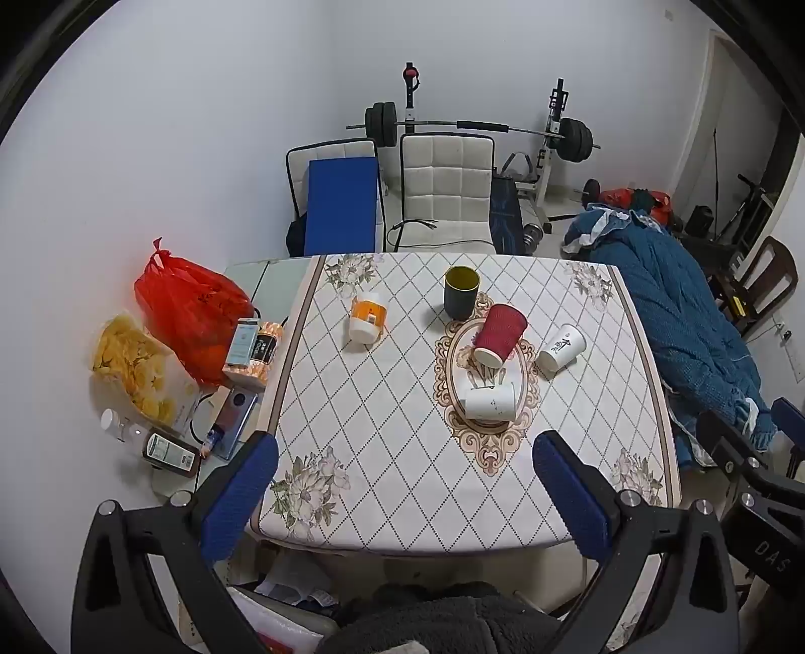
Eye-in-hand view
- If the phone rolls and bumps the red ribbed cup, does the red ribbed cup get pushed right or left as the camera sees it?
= right
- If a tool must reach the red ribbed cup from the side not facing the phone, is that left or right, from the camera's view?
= right
